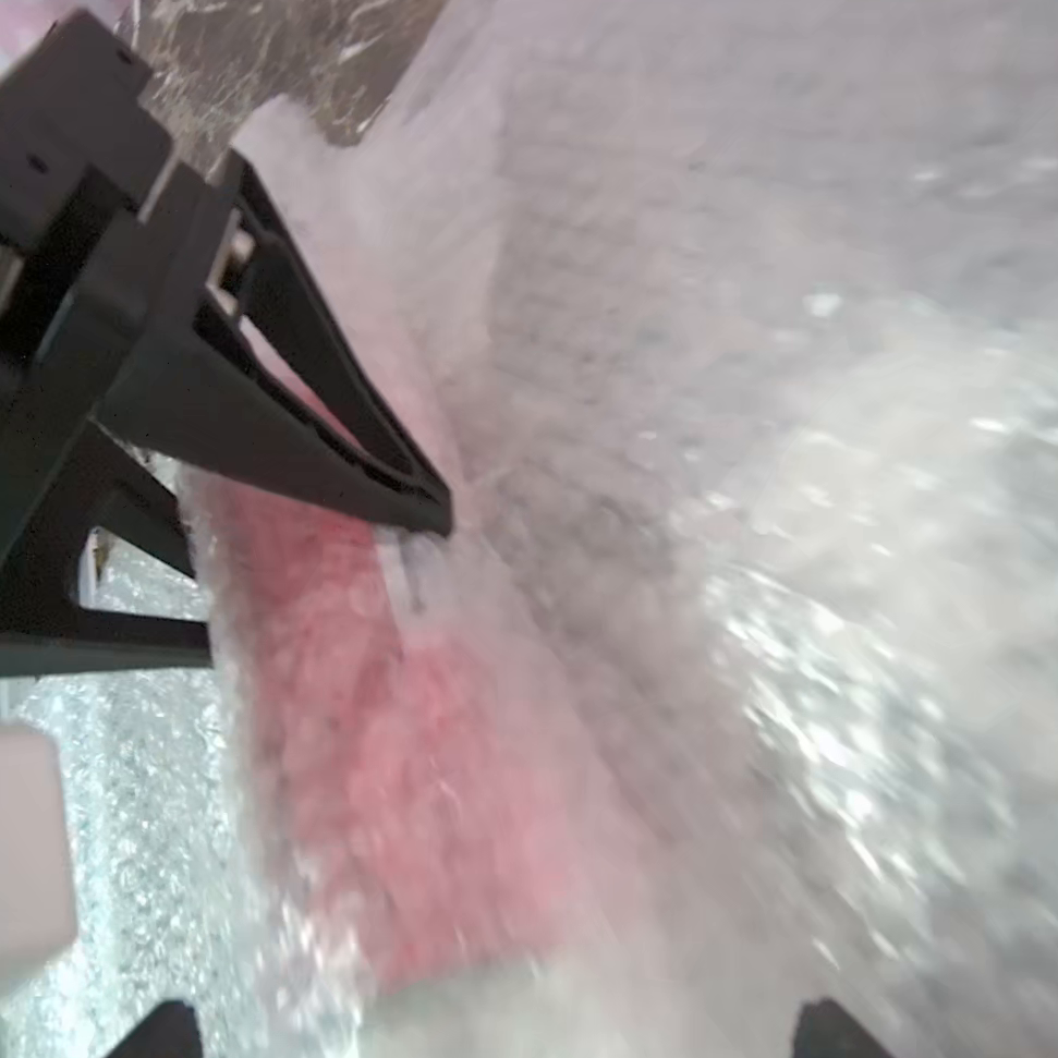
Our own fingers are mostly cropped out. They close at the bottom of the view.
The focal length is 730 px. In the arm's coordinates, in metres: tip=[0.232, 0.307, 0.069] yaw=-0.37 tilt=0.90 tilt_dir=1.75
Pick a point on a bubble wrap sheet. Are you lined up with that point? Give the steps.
Bubble wrap sheet: at (972, 324)
Going straight down, the gripper lands at: (673, 973)
Gap right in the image ≈ 0.066 m
Gap up in the image ≈ 0.114 m
Image right, in the arm's axes = (cos(yaw), sin(yaw)) = (cos(-0.37), sin(-0.37)) = (0.932, -0.362)
Image up, in the arm's axes = (-sin(yaw), cos(yaw)) = (0.362, 0.932)
Move = gap right · image right + gap up · image up = 0.066 · (0.932, -0.362) + 0.114 · (0.362, 0.932) = (0.103, 0.082) m
New position = tip + move = (0.232, 0.307) + (0.103, 0.082) = (0.335, 0.389) m
Distance to move = √(0.103² + 0.082²) = 0.132 m
Lined up (within 0.02 m)? 0.132 ≥ 0.02, so no
